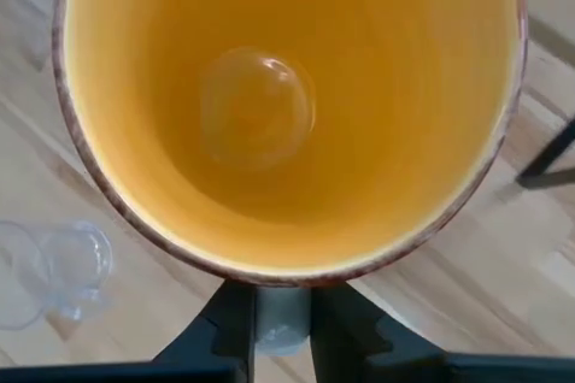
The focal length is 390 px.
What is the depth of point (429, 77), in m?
0.089
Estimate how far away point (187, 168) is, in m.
0.124
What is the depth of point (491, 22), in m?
0.071
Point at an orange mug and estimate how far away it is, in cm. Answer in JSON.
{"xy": [288, 124], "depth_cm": 14.2}
